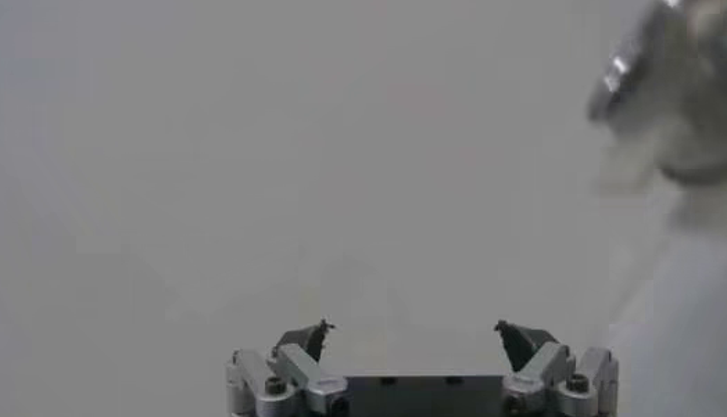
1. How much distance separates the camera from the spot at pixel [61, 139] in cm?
49.0
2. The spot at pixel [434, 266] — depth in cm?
45.5
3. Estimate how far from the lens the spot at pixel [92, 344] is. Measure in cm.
48.4
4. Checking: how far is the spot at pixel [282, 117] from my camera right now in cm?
47.6
